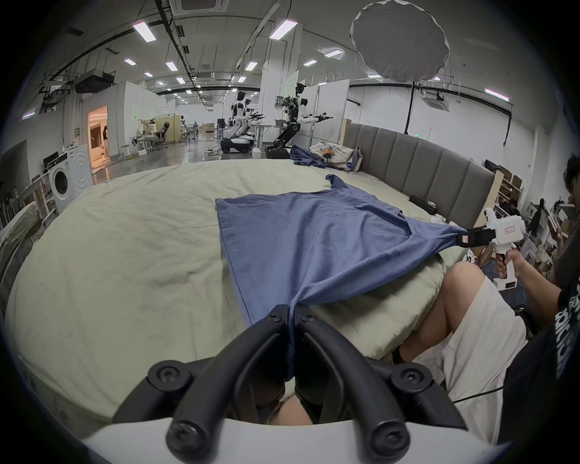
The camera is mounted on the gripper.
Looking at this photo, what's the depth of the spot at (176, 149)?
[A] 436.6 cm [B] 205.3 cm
A
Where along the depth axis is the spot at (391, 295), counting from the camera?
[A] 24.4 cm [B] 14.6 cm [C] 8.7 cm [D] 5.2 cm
A
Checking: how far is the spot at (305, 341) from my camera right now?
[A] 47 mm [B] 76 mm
B
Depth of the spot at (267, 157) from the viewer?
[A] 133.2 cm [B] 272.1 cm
B
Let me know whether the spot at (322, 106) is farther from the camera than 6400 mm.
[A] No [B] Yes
A
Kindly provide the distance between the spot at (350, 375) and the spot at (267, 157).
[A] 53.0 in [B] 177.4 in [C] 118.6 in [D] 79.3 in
C
